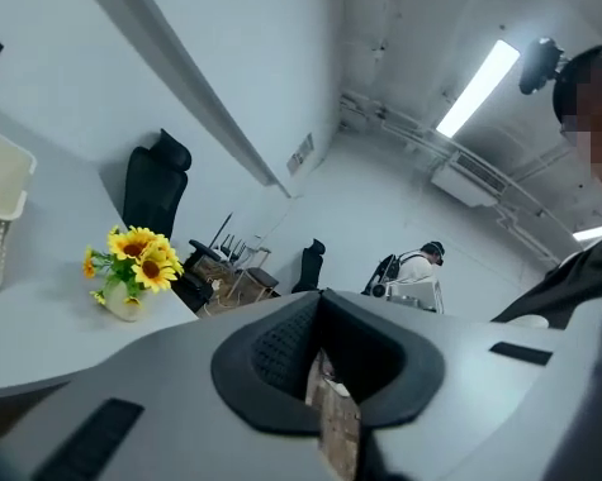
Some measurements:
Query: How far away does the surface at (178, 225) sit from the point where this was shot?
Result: Close to 4.8 ft.
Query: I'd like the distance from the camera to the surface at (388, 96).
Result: Around 6.1 ft.
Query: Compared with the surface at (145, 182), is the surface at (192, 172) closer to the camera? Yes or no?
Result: no
